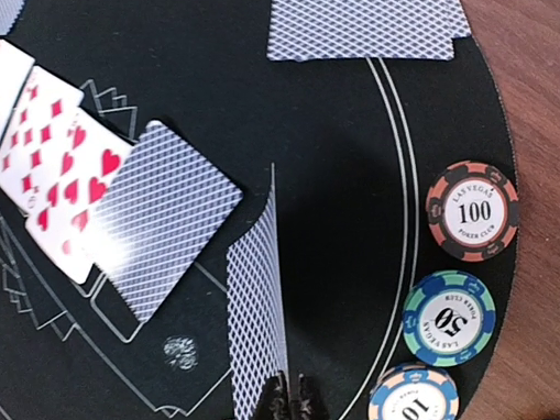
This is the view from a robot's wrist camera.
Q1. How far does the camera sit from the spot at (538, 190) in inches? Return JSON.
A1. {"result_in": 5.5}

Q2. Is the spot at (157, 35) farther from the camera than the spot at (539, 165), or is it the other way around? Return JSON.
A2. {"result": "spot at (157, 35)"}

Q3. Can you tell me which is farther away, the spot at (240, 111) or the spot at (480, 187)? Return JSON.
A3. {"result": "spot at (240, 111)"}

Q4. Camera distance of the spot at (138, 351) in inches? Return JSON.
A4. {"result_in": 7.2}

Q5. How far back from the lens is the spot at (277, 141) in inches? Return JSON.
A5. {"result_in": 6.5}

